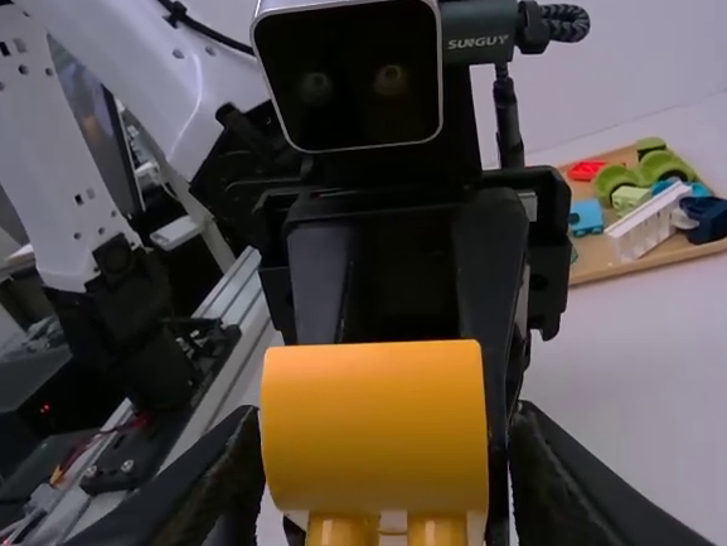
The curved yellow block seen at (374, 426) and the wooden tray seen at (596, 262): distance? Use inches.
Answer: Best guess: 17.3 inches.
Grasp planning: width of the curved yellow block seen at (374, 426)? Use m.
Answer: About 0.036 meters across.
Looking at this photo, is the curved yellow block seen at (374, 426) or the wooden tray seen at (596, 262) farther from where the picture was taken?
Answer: That would be the wooden tray.
